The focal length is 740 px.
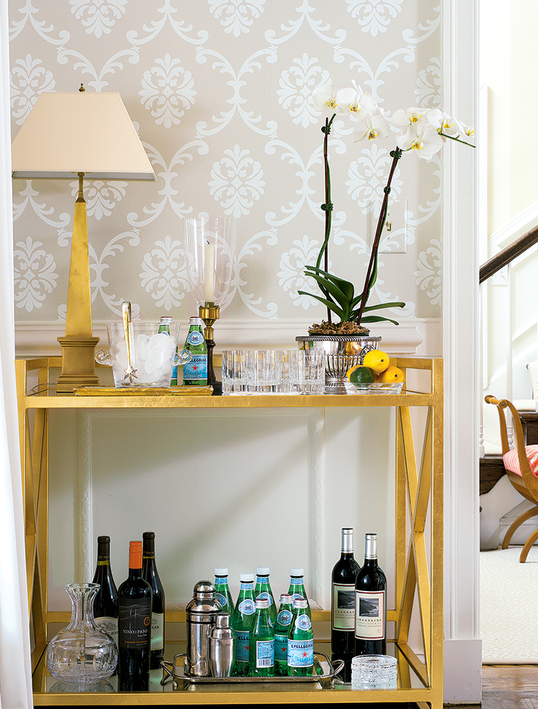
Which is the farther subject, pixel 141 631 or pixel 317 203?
pixel 317 203

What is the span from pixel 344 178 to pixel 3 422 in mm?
1139

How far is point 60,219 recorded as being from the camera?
1.95 m

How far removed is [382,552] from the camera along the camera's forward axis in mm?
2030

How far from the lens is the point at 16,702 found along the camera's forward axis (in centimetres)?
127

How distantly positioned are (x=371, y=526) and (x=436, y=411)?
1.81 feet

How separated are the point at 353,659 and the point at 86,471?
2.65 ft

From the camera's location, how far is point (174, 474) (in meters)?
1.99

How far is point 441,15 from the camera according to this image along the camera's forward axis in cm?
196

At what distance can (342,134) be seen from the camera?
1962 millimetres

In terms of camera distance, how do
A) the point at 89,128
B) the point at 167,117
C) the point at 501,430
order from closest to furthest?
the point at 89,128
the point at 167,117
the point at 501,430

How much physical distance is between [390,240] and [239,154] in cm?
47

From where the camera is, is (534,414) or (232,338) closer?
(232,338)

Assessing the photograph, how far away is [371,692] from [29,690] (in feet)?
2.33

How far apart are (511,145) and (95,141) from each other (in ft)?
11.7

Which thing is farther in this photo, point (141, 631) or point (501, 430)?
point (501, 430)

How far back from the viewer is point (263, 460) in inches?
78.9

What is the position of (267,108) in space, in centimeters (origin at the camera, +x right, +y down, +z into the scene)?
(0, -66, 195)

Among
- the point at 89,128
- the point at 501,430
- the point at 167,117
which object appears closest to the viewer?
the point at 89,128

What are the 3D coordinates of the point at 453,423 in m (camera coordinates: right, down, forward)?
(0.49, 0.18, 2.01)

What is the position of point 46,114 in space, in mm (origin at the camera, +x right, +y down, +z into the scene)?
(-493, -531, 1606)

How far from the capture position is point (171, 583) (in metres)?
1.98

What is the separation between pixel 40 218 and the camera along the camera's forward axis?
194 centimetres
